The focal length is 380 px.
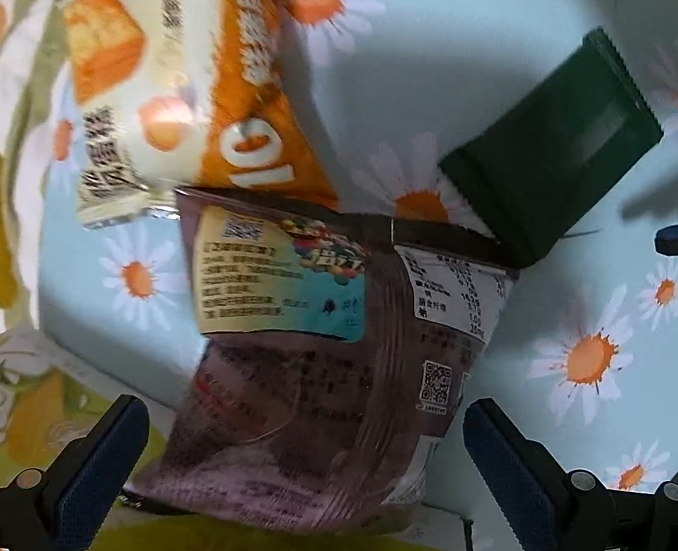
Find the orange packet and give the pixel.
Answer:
(210, 83)

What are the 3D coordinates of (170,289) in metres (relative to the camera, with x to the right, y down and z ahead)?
(-0.080, 0.006, 0.167)

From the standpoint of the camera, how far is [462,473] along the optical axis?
0.558ft

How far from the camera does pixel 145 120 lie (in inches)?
3.57

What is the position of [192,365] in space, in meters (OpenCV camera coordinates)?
(-0.073, 0.045, 0.175)

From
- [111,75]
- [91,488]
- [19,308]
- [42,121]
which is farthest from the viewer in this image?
[19,308]

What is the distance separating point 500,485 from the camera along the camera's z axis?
81mm

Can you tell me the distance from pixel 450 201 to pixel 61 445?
185mm

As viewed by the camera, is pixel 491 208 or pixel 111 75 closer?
pixel 111 75

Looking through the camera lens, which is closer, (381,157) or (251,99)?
(251,99)

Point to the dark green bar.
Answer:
(554, 144)

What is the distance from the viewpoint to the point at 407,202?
0.462ft

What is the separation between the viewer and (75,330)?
18.5 centimetres

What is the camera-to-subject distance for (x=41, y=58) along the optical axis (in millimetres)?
307

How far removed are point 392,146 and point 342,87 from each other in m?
0.030

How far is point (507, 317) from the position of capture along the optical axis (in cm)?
14.6

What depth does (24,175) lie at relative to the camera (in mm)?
346

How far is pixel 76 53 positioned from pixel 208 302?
0.095 metres

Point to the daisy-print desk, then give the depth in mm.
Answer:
[615,297], 135 mm

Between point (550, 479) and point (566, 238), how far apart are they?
0.101m
